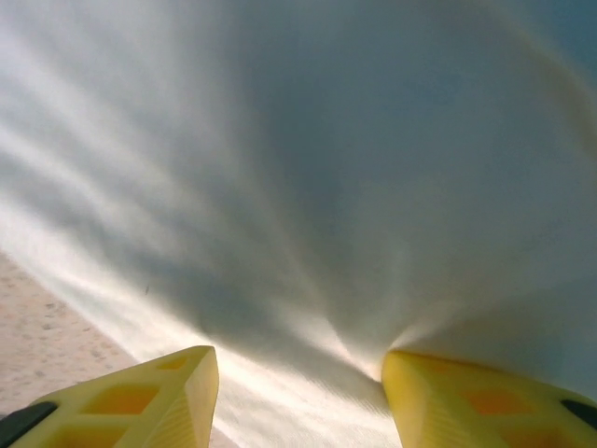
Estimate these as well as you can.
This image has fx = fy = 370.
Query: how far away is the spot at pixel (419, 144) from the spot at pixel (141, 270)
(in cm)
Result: 7.9 cm
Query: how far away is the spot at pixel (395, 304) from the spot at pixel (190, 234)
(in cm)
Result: 4.9 cm
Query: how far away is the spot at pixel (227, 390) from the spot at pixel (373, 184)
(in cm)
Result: 8.9 cm
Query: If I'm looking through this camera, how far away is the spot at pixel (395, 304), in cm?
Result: The depth is 7.8 cm.
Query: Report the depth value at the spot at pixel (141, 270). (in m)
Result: Looks like 0.100 m.
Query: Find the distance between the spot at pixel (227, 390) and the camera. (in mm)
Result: The camera is 119 mm from the spot at pixel (227, 390).
